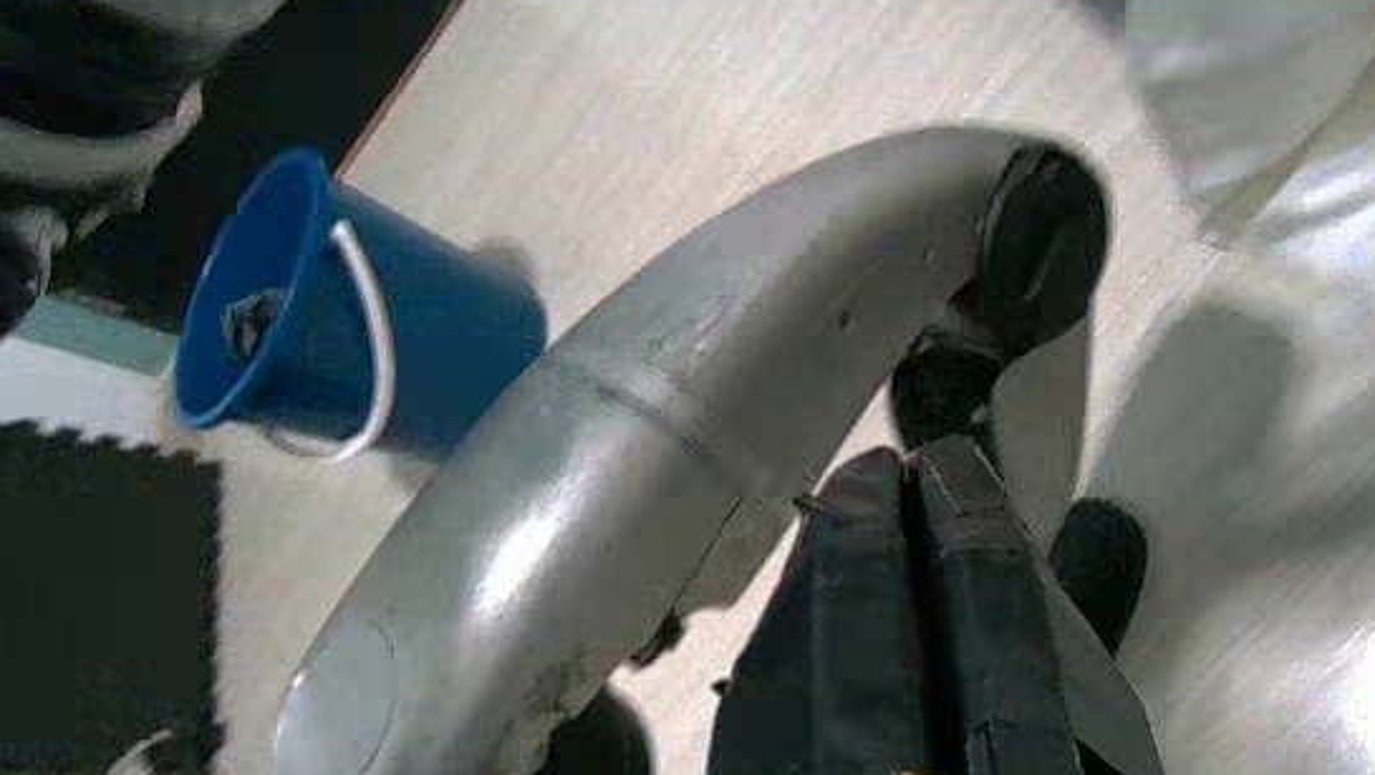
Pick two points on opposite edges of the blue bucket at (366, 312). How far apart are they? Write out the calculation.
True size ≈ 21.2 cm
Opposite edges: (293, 430), (421, 227)
Apparent size = √((421 - 293)² + (430 - 227)²) = 240 px
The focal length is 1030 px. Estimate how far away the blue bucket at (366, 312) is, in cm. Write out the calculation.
Depth = focal length × true size / apparent size = 1030 × 21.2 / 240 = 91.0 cm
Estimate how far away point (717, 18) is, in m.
1.089
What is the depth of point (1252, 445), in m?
0.632
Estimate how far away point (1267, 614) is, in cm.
60.6
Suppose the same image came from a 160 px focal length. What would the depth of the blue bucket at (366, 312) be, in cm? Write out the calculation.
Depth = focal length × true size / apparent size = 160 × 21.2 / 240 = 14.1 cm
